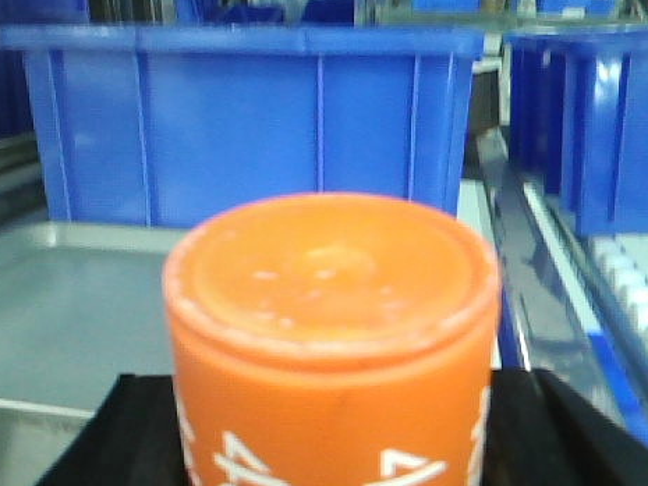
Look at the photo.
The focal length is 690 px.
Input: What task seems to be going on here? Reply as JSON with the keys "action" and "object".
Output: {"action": "gripping", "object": "orange cylinder"}
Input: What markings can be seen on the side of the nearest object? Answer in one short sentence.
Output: It has white angular, zigzag-like markings on its side.
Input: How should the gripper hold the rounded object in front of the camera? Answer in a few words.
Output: Grip its sides evenly and gently.
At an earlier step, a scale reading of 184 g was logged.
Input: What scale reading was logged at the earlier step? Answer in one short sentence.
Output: The logged scale reading was 184 g.
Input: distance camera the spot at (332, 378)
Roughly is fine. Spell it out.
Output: seven centimetres
